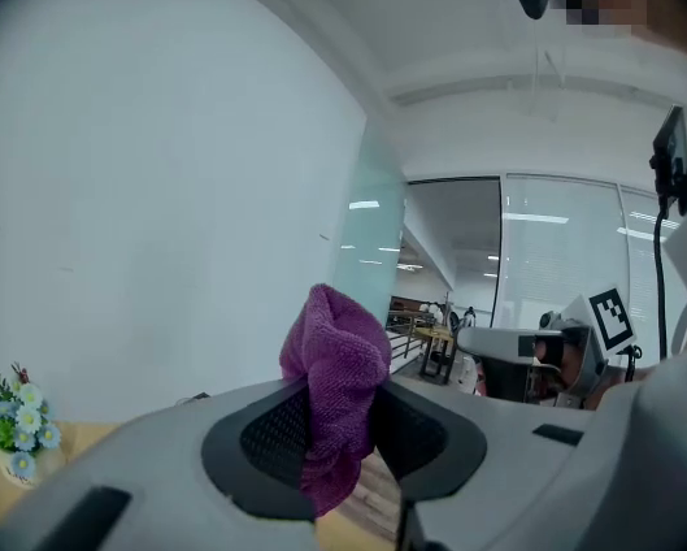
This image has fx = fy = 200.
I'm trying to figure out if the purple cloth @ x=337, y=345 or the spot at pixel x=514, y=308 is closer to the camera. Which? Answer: the purple cloth @ x=337, y=345
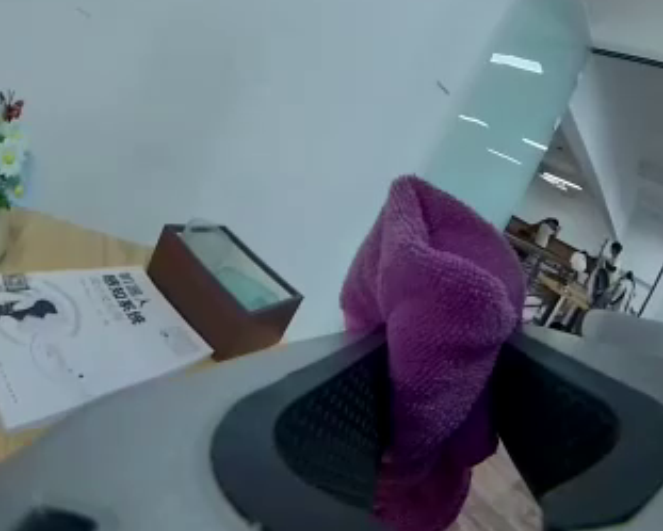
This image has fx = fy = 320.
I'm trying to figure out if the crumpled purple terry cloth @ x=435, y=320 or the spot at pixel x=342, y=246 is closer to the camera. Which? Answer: the crumpled purple terry cloth @ x=435, y=320
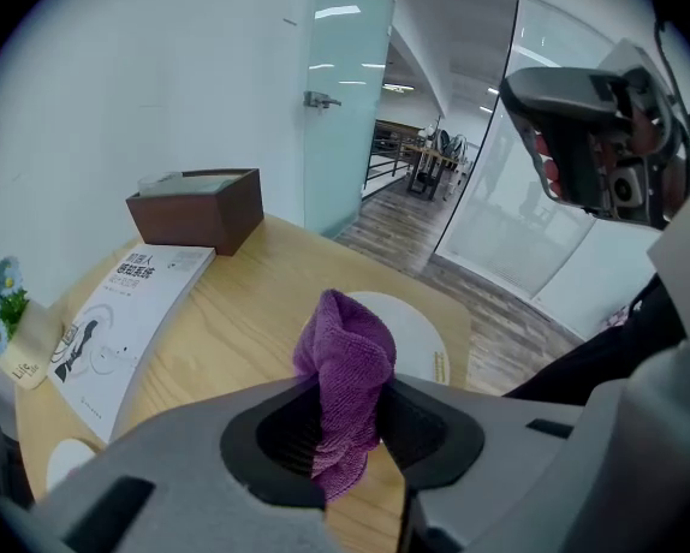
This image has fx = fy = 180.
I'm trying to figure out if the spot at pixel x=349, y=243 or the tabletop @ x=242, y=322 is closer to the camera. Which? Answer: the tabletop @ x=242, y=322
